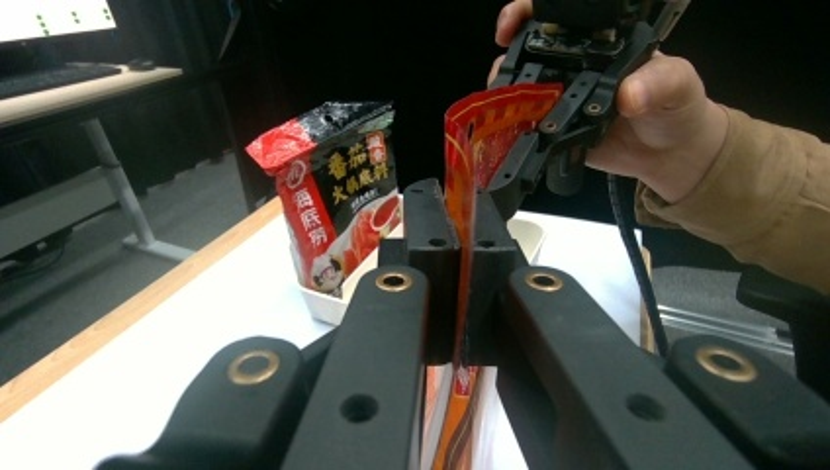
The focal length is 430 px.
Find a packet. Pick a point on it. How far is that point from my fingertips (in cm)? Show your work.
Where the fingertips would meet: pixel (453, 259), depth ≈ 11.2 cm
Packet: pixel (327, 155), depth ≈ 40.2 cm
Ahead = object depth - fingertip depth = 40.2 - 11.2 = 29.0 cm
Right of the fingertips ≈ -9.1 cm
Down from the fingertips ≈ -8.1 cm
Straight-line distance = √(ahead² + right² + down²) = √(29.0² + (-9.1)² + (-8.1)²) = 31.5 cm
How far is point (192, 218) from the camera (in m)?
2.013
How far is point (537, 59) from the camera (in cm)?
22.7
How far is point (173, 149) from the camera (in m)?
2.328
